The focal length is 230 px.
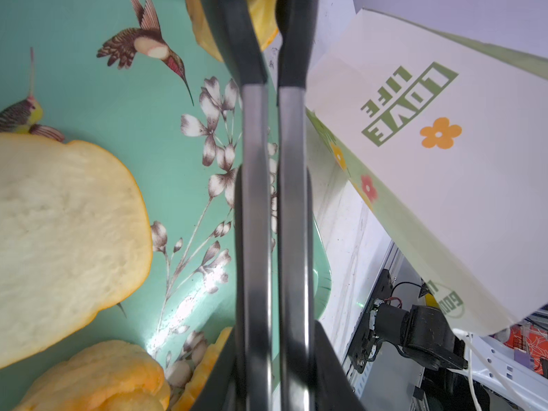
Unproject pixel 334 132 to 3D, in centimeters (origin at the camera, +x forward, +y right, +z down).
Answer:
(22.4, 5.9, -6.6)

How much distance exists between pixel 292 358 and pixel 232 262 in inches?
7.09

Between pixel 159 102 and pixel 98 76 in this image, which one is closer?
pixel 98 76

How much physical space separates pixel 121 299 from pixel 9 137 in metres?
0.104

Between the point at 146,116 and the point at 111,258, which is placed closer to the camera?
the point at 111,258

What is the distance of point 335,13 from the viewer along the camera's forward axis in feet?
1.178

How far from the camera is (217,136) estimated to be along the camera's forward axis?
0.220m

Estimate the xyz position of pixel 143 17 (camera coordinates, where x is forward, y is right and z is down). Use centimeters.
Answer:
(17.4, -9.7, -13.1)

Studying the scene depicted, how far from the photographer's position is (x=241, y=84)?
0.063 m

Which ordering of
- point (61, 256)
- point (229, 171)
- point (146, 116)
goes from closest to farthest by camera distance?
point (61, 256) → point (146, 116) → point (229, 171)

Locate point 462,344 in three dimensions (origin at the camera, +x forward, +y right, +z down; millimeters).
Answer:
(389, 316, 217)

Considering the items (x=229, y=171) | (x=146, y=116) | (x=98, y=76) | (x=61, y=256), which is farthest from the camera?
(x=229, y=171)

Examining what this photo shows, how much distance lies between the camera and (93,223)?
0.147 meters

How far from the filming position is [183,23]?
19.4 centimetres

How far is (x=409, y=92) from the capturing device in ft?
0.620

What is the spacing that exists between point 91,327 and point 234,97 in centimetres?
20.8

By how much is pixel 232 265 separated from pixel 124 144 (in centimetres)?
13.5

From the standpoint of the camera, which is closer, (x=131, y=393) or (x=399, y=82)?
(x=131, y=393)

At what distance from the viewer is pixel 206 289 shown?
8.64 inches

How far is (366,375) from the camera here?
1.588 feet

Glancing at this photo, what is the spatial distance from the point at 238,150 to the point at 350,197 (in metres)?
0.251

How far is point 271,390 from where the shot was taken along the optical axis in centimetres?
6.4

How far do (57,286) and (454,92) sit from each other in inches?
11.19
